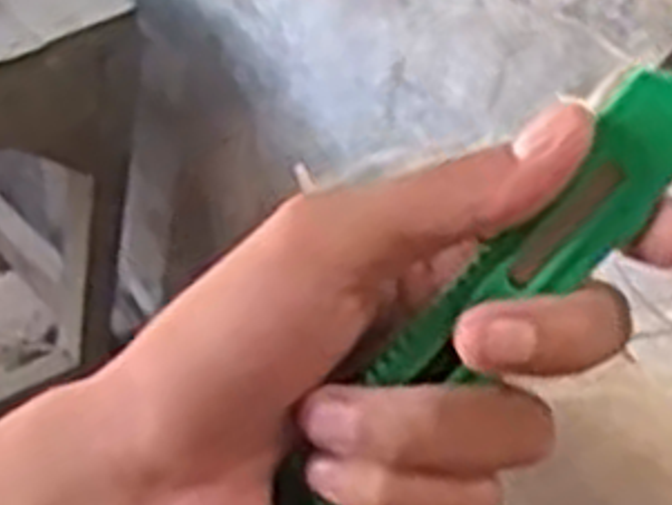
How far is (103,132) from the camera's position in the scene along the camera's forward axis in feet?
3.612

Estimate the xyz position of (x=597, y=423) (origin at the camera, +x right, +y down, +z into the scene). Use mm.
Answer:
(147, 97, 967)

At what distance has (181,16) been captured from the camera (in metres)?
1.126

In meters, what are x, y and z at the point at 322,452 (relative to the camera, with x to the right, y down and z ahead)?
(-0.004, 0.046, 0.381)

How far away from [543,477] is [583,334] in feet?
2.222

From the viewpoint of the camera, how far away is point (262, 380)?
37.5cm

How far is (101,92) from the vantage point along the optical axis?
1.066m

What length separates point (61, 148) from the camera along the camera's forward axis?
3.596ft

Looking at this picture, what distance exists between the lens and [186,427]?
0.379 m

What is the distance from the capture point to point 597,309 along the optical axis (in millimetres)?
374

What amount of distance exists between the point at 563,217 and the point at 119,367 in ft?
0.357

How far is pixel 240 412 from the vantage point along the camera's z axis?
1.240ft

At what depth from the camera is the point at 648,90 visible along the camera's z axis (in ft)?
1.194

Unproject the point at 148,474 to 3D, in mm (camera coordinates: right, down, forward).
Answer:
(-44, 53, 383)
